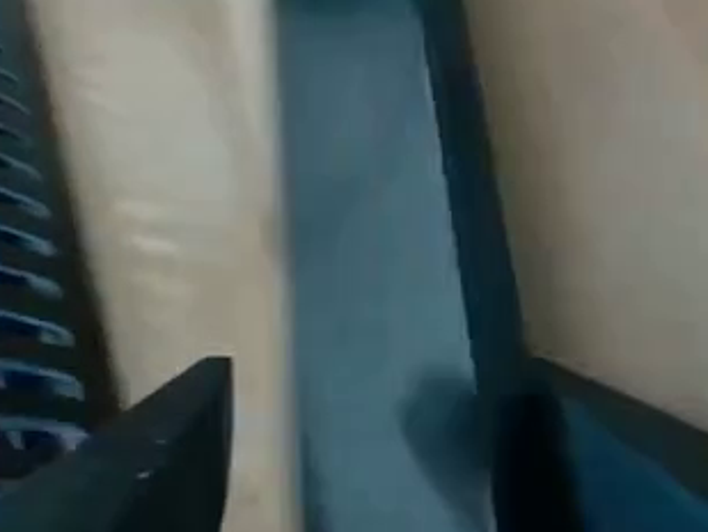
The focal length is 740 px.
The z-distance from the camera to point 463,308 is 0.117 meters.
The camera sees point 280,228 at a depth of 0.154 meters.
Looking through the camera, point 367,131 is about 0.139 meters away.
In this image, point 468,326 is behind point 644,427 by roughly 0.033 meters.
